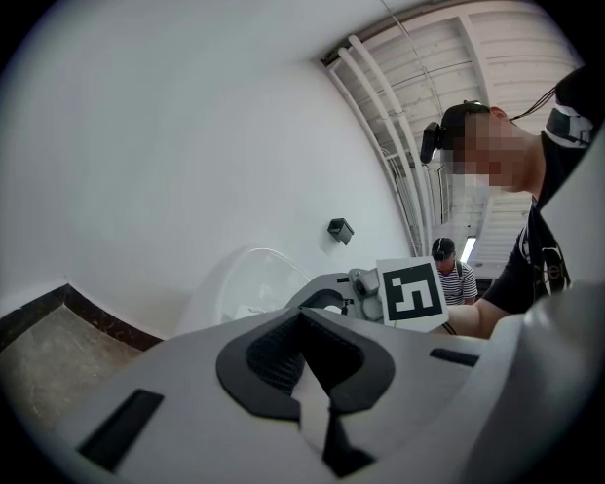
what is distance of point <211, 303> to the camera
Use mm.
216 millimetres.
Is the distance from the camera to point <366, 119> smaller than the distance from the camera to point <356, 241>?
No.
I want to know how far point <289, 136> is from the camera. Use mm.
811 millimetres.
